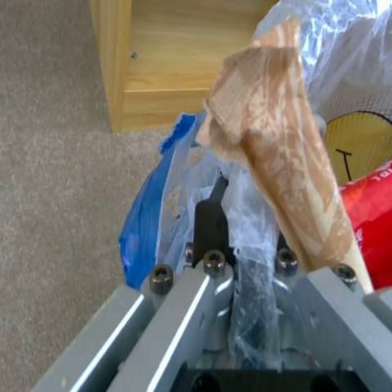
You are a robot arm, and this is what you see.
* **nearest to cam (the surface at (103, 356)|the surface at (10, 134)):** The surface at (103, 356).
* **depth reading for the surface at (84, 235):** 46.1 cm.
* **the surface at (13, 156) distance from viewpoint:** 47.6 cm.
